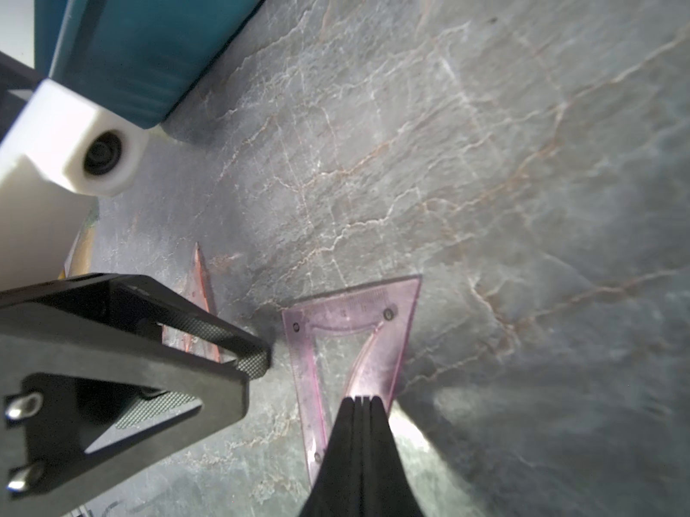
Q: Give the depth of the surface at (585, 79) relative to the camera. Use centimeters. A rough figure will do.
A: 7 cm
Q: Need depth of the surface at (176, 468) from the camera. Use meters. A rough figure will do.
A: 0.22 m
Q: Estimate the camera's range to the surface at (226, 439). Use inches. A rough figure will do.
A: 7 in
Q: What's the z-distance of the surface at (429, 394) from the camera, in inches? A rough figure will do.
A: 4 in
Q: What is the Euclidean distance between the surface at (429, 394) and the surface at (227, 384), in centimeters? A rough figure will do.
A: 7 cm
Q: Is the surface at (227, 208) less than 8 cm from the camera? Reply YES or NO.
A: NO
